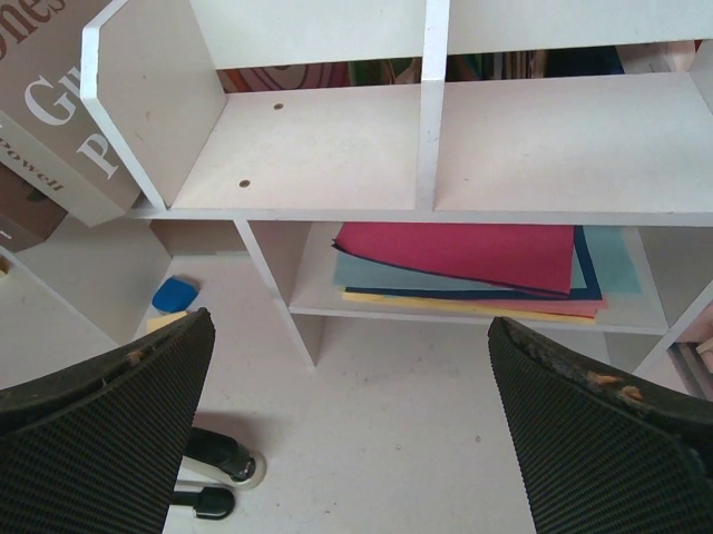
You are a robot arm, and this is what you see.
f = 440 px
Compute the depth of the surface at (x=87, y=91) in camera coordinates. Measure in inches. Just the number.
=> 9.5
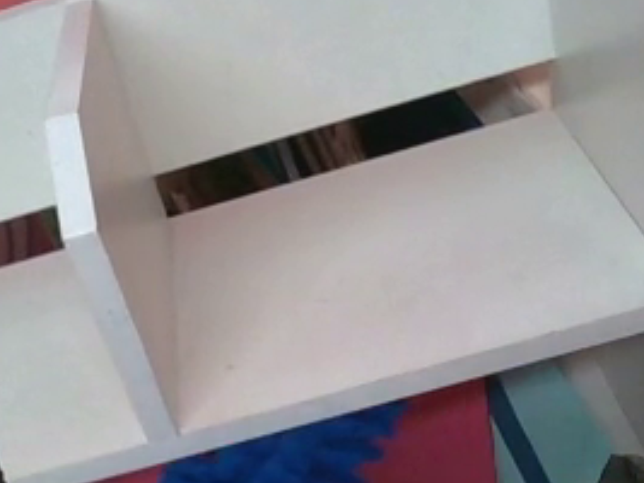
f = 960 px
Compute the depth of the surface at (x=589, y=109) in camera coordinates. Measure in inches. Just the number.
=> 15.2
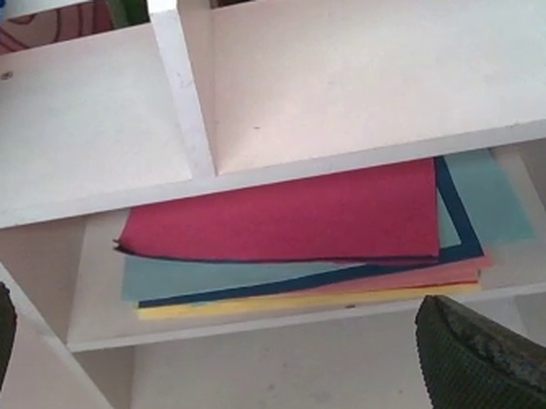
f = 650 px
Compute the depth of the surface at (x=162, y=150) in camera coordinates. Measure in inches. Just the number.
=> 12.5
